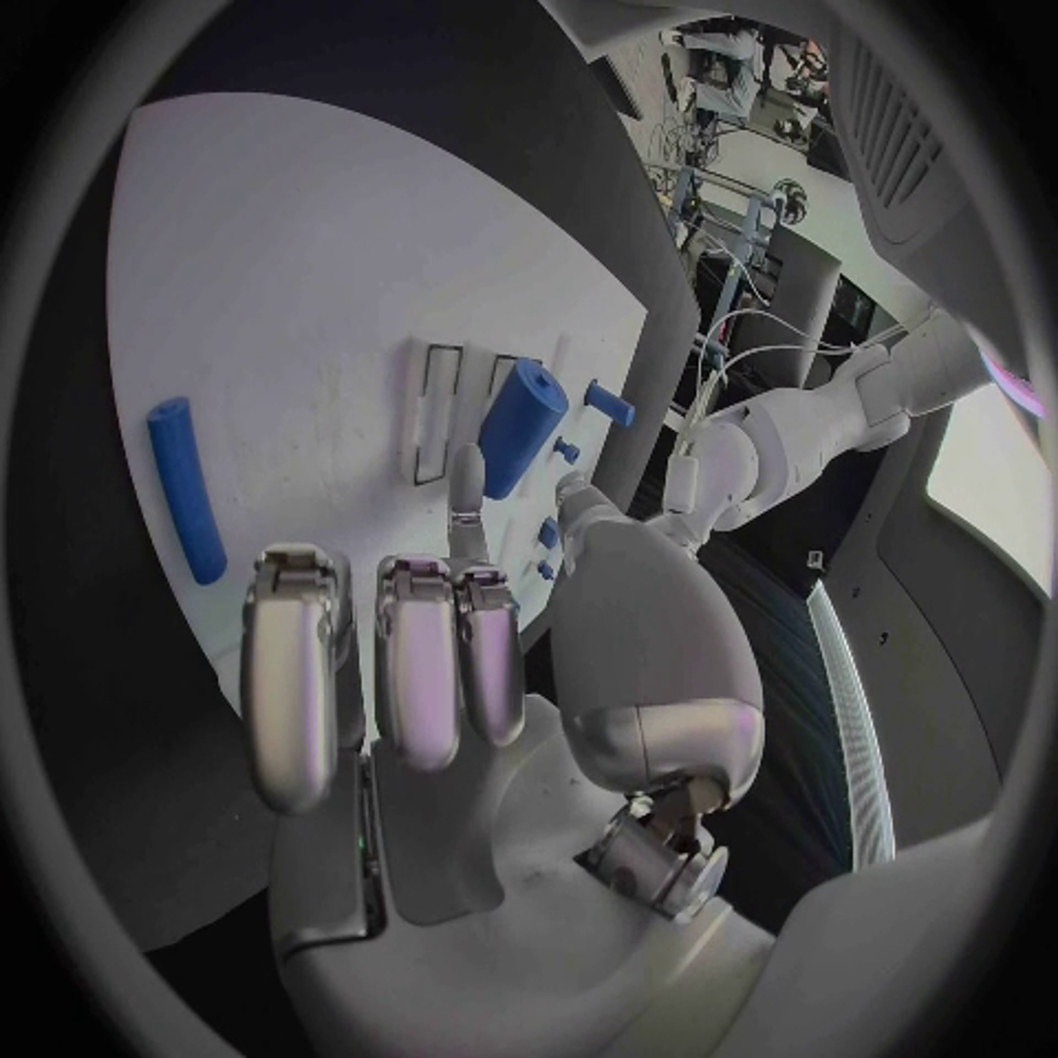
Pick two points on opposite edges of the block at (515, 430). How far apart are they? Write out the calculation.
Physical span ~ 3.0 cm
Opposite edges: (488, 415), (540, 444)
Span in pixels = sqrt((540 - 488)**2 + (444 - 415)**2) = 60 px
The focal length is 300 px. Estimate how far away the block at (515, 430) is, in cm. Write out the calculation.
Distance = focal length * physical span / span in pixels = 300 * 3.0 / 60 = 15.0 cm
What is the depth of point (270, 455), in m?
0.086
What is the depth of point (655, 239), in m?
0.240
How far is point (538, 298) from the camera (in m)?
0.161
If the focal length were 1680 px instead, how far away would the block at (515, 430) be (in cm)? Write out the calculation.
Distance = focal length * physical span / span in pixels = 1680 * 3.0 / 60 = 84.0 cm
